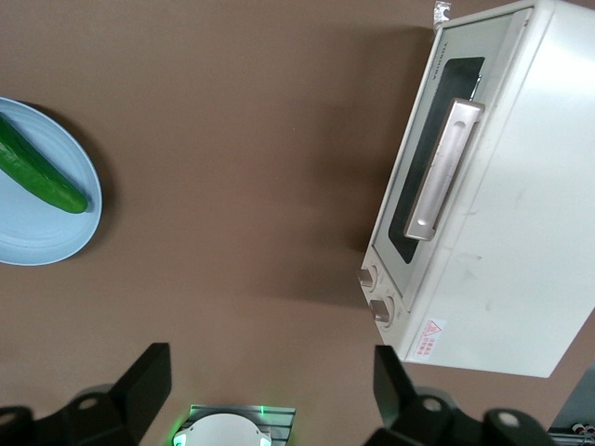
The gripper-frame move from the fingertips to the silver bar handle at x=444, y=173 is 5.5in right, 3.0in up and 7.2in forward.
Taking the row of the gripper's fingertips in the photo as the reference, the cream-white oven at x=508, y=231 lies above it.
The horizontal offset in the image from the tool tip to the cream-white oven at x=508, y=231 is 8.0in right.
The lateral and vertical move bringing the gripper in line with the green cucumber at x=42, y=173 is 12.3in left and 3.1in up.
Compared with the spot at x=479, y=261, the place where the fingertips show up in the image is lower.
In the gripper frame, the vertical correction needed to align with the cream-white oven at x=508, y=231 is 0.9in up.
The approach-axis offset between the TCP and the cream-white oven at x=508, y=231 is 7.3in.
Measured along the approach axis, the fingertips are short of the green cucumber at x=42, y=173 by 11.6in.
